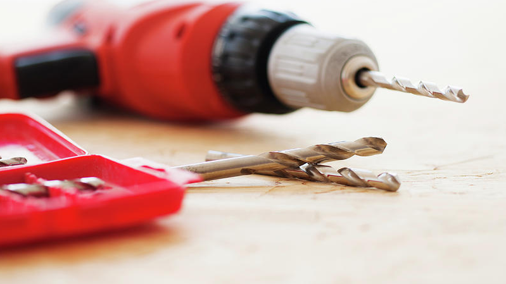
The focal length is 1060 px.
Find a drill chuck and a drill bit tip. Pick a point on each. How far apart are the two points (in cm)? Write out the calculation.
Drill chuck: pixel (319, 69), depth ≈ 46.7 cm
Drill bit tip: pixel (410, 86), depth ≈ 44.3 cm
Offset in the image plane ≈ 3.7 cm
Depth offset = 46.7 - 44.3 = 2.4 cm
Total distance = sqrt(offset in the image plane^2 + depth offset^2) = sqrt(3.7^2 + 2.4^2) = 4.4 cm
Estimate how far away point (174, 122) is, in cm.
58.5
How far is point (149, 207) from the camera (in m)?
0.366
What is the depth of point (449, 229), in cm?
36.9
